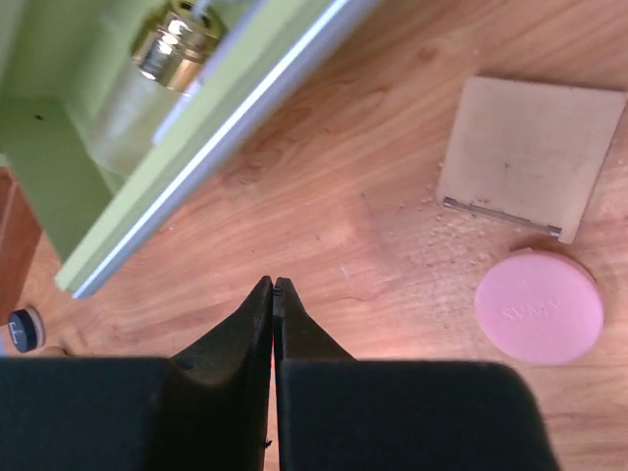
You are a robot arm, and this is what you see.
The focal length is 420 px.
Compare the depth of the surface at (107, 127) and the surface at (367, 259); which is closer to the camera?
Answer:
surface at (107, 127)
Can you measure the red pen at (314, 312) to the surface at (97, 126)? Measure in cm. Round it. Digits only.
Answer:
no red pen in this image
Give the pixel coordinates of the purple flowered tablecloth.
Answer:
not in frame
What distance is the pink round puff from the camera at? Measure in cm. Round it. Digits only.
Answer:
20
